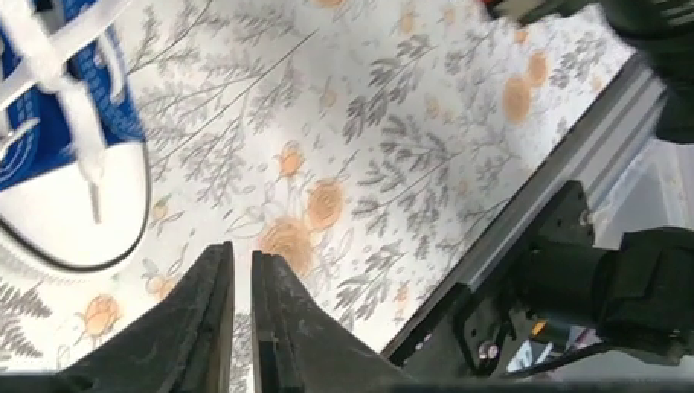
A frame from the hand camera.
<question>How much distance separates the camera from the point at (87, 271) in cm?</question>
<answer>Roughly 25.7 centimeters</answer>
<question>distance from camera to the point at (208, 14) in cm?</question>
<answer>Roughly 33.5 centimeters</answer>
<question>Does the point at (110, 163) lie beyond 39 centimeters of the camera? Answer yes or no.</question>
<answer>No</answer>
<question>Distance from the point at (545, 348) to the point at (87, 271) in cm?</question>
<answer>Roughly 45.0 centimeters</answer>
